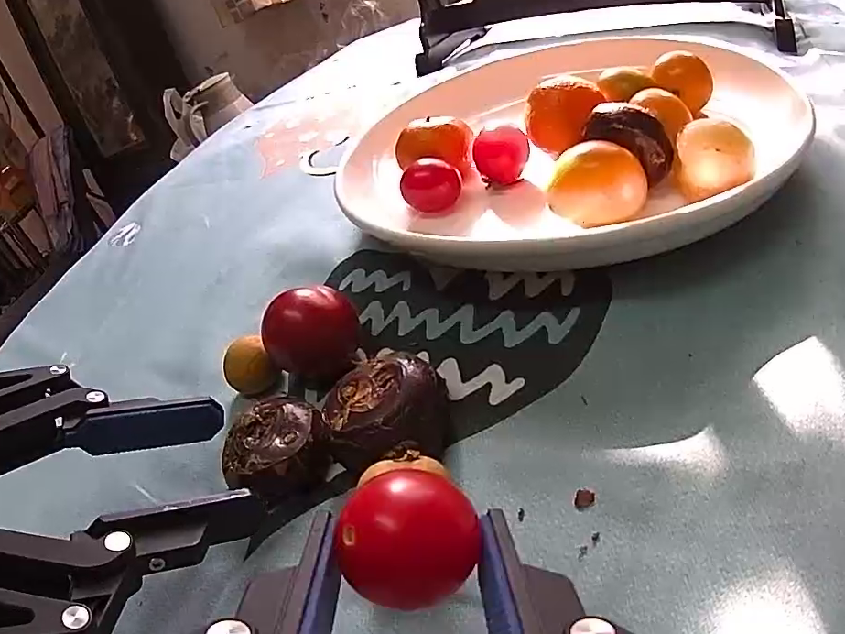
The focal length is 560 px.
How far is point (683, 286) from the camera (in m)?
0.19
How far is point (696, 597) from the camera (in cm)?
12.1
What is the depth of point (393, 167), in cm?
31.5
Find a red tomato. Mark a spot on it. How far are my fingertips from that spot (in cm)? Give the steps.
Where the fingertips would meet: pixel (418, 540), depth ≈ 12.9 cm
Red tomato: pixel (407, 553), depth ≈ 10.4 cm
Ahead = object depth − fingertip depth = 10.4 − 12.9 = -2.5 cm
Right of the fingertips ≈ -0.2 cm
Down from the fingertips ≈ -0.5 cm
Distance = √(ahead² + right² + down²) = √((-2.5)² + (-0.2)² + (-0.5)²) = 2.6 cm
